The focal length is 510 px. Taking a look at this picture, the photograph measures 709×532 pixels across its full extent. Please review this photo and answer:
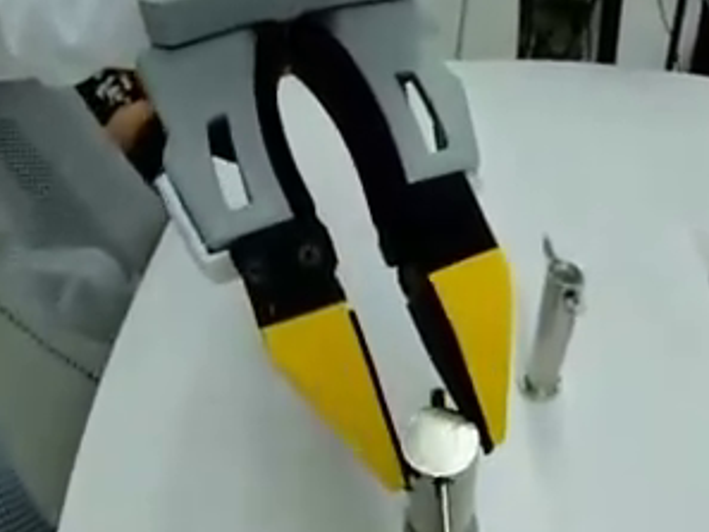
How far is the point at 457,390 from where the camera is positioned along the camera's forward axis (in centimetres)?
12.1

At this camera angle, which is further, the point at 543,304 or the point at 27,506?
the point at 27,506

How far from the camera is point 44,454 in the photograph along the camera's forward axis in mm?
235

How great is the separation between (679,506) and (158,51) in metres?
0.228

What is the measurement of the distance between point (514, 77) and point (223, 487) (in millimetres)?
461

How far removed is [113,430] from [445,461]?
16.9cm

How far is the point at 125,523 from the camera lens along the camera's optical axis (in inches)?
6.77

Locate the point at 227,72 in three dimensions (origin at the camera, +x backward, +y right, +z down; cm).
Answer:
(-12.4, -3.4, -5.1)

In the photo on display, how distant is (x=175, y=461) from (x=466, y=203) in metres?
0.157

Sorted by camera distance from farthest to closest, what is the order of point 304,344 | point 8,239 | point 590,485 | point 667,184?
point 667,184 > point 8,239 > point 590,485 > point 304,344

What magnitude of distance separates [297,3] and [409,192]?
0.198 ft

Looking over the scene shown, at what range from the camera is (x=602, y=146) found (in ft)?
1.156

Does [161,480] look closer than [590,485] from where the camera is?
No

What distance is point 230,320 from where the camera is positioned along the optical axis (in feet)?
0.830

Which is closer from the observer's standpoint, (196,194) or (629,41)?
(196,194)

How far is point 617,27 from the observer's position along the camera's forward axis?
69.5cm

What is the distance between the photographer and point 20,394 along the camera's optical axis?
0.778 ft

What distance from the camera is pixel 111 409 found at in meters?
0.219

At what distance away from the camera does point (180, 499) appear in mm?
178

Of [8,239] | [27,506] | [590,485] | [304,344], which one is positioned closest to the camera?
[304,344]

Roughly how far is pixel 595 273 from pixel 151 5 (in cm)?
23.6

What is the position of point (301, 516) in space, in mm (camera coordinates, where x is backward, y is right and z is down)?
(-168, -21, 90)

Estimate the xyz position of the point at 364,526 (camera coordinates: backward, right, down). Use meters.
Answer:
(-0.162, 0.001, 0.091)
